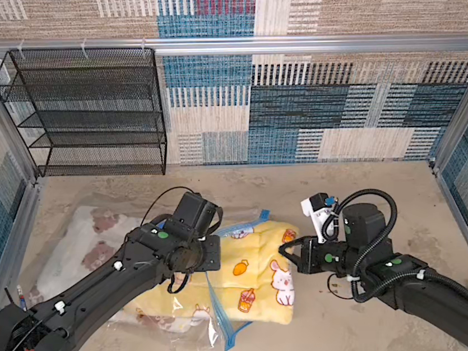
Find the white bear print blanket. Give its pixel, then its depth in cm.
(93, 231), 103.9 cm
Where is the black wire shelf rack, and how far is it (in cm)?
(77, 114), 112.5 cm
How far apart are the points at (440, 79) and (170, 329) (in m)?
0.886
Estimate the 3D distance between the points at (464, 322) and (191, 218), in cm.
39.5
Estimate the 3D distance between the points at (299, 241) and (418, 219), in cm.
48.4
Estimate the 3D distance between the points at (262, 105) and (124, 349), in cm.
68.4
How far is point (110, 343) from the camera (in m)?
0.911
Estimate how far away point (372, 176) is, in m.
1.204
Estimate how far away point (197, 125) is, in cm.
115.7
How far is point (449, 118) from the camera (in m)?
1.150
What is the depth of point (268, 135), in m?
1.188
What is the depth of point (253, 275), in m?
0.865
